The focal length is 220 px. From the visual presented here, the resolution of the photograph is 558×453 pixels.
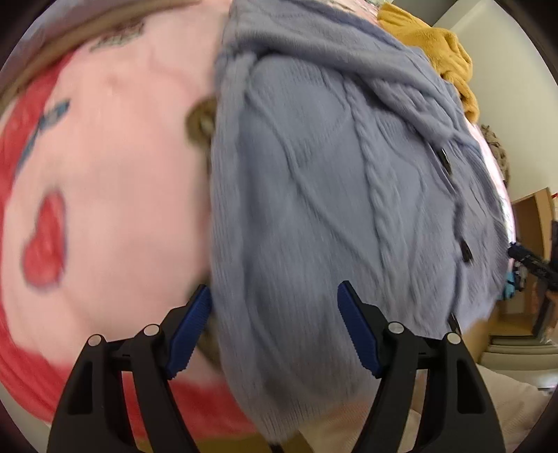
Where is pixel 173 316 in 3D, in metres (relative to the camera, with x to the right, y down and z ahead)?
(-0.044, 0.035, 0.080)

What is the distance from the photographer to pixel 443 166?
192mm

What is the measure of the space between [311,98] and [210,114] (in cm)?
8.8

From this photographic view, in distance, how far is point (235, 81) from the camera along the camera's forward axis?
134 millimetres

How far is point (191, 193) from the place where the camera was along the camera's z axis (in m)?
0.135

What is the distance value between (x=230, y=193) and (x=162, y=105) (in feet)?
0.377

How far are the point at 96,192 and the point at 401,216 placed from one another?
0.245m

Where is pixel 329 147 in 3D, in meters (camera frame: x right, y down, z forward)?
(0.040, -0.067, 0.151)

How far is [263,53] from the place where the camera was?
149 millimetres

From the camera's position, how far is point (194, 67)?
0.499ft

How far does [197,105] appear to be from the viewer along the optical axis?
0.481ft

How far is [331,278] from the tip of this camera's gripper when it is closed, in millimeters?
37

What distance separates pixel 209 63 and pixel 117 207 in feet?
0.540

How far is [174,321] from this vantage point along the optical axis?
0.254ft

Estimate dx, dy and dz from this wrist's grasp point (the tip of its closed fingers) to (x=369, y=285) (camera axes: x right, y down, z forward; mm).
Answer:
(66, 1, 10)

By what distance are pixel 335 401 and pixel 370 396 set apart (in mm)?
35

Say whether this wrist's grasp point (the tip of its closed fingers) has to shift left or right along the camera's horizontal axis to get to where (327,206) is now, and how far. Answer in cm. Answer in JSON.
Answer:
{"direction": "right", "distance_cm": 3.5}

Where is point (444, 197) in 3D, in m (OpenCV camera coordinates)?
(0.184, -0.041, 0.179)

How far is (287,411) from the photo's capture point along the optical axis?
114 millimetres

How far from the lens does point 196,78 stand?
5.93 inches

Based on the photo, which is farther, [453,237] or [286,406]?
[453,237]

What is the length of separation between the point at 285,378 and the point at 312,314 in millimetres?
49

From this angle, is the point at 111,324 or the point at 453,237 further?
the point at 453,237

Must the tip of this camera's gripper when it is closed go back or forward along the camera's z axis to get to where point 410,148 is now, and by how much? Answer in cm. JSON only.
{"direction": "forward", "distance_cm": 5.6}
